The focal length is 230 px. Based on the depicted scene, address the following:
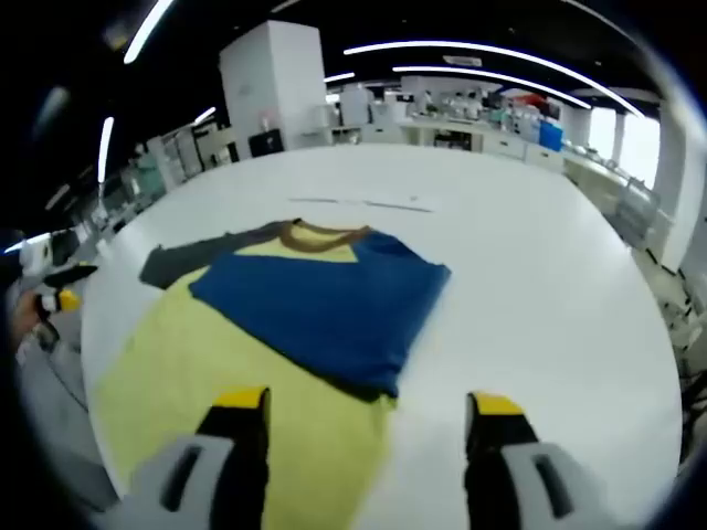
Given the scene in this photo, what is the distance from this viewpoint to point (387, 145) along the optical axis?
0.826 m

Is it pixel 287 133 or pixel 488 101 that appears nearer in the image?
pixel 287 133

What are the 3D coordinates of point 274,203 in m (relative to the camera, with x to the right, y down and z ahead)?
(-0.186, -0.167, 0.446)

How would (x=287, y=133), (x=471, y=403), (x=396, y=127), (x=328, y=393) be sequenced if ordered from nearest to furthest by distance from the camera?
(x=471, y=403), (x=328, y=393), (x=396, y=127), (x=287, y=133)

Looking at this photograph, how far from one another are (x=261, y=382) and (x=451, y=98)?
5831 mm

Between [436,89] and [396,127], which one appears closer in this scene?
[396,127]

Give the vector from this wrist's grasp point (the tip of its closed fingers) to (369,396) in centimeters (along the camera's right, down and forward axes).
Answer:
(-0.7, 2.1, 1.5)

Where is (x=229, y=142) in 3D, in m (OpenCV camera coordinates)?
(-1.996, -2.093, 2.592)

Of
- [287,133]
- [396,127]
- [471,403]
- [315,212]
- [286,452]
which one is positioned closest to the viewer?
[471,403]

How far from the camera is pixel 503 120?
132.41 inches

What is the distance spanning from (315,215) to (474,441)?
373 mm

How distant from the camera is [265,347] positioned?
177mm

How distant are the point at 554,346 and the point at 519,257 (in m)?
0.128

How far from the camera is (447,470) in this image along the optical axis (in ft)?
0.322

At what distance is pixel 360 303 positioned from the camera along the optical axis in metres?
0.209

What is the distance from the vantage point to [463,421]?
0.122 m

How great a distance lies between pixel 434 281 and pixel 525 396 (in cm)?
13.4

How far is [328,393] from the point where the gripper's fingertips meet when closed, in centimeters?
4.3

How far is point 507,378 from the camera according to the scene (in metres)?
0.140

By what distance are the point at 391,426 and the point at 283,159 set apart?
3.371 ft

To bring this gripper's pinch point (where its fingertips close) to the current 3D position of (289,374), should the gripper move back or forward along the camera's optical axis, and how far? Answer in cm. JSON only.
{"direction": "forward", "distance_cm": 3.0}

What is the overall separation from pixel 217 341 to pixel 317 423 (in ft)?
0.418

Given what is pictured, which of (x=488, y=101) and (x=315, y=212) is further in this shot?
(x=488, y=101)

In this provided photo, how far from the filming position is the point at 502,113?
10.729 feet

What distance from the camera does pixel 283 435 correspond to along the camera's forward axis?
0.400 feet

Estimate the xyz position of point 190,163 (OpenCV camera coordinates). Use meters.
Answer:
(-4.038, -2.792, 3.807)

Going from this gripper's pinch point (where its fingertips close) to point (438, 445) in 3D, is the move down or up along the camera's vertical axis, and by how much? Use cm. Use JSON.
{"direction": "down", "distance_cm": 4.5}
